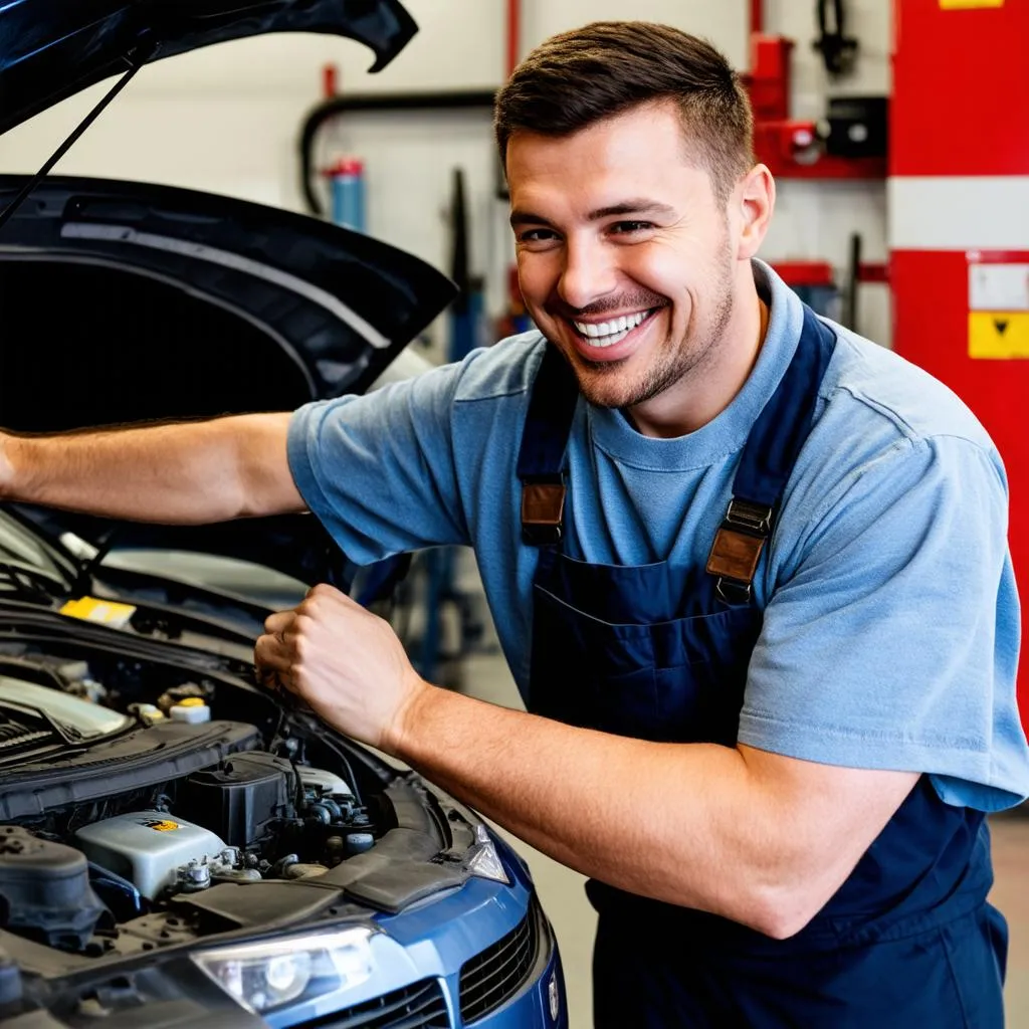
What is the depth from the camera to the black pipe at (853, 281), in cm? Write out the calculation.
Edge pixels: (858, 233), (848, 328)
Physical span across the view ≈ 33.7 cm
Span in the image = √((858 − 848)² + (328 − 233)²) = 96 px
Focal length ≈ 1430 px
Distance from the camera = focal length × physical span ÷ span in the image = 1430 × 33.7 ÷ 96 = 502.0 cm
